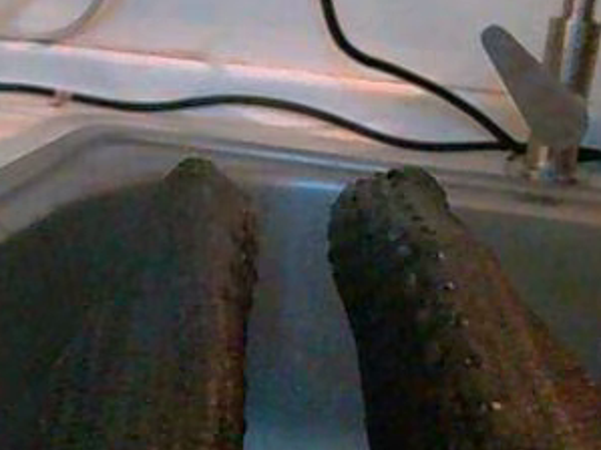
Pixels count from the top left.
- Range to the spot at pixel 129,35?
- 506 mm
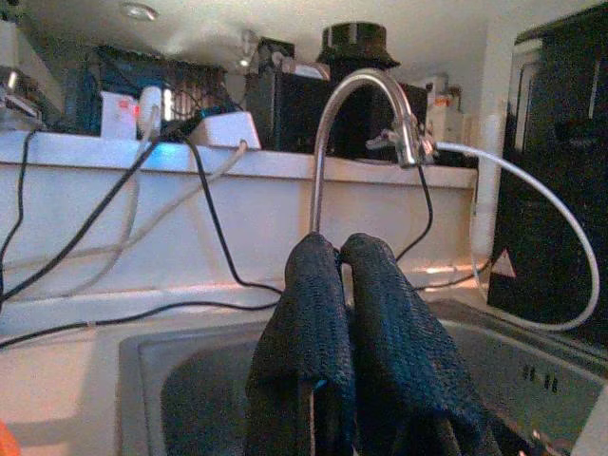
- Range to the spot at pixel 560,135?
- 538 mm
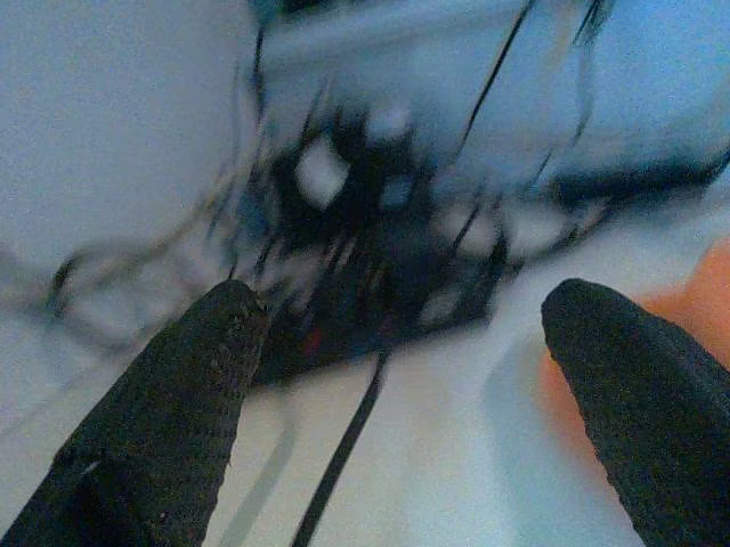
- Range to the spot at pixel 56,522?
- 52 mm
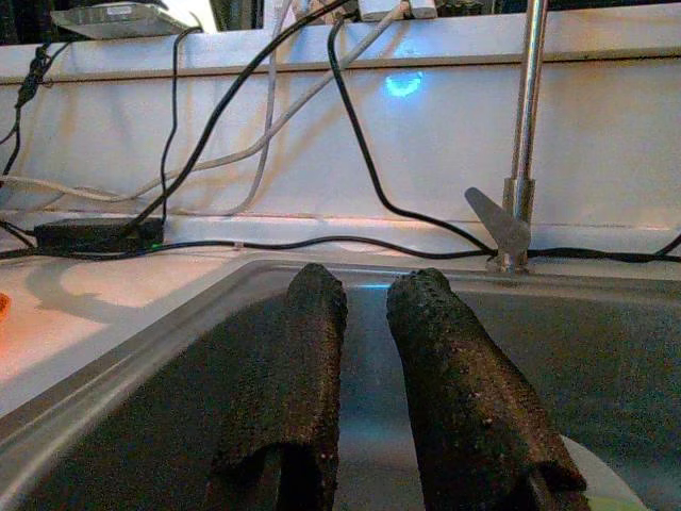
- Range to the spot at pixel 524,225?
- 367 mm
